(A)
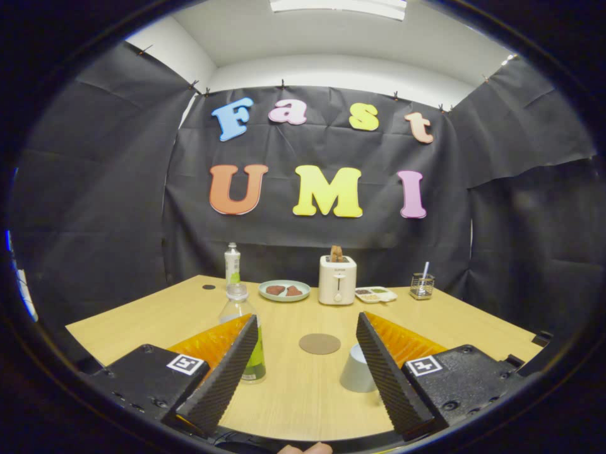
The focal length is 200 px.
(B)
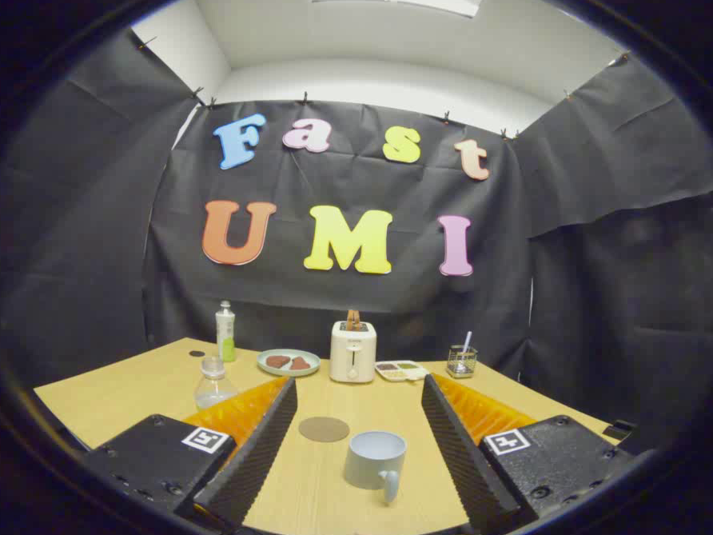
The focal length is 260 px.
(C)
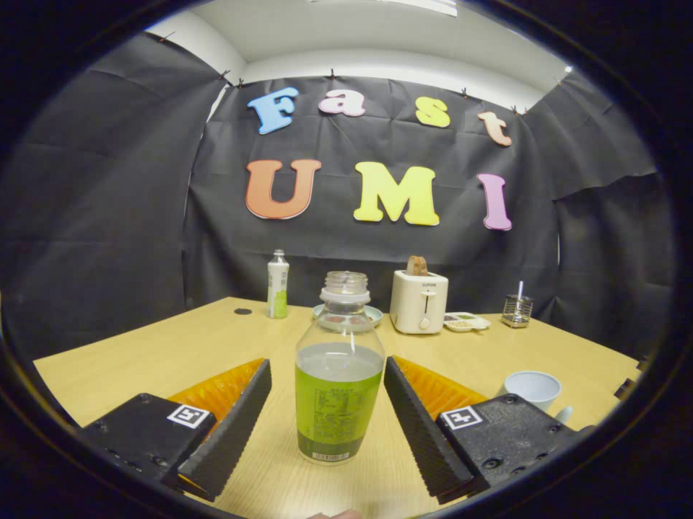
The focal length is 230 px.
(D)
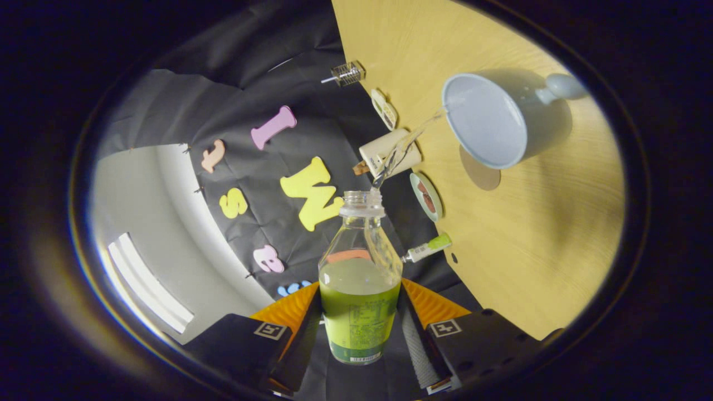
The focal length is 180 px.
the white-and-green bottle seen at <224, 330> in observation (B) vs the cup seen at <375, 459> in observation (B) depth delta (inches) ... 19.0
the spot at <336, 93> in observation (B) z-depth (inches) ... 44.7
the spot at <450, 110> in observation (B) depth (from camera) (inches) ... 46.9
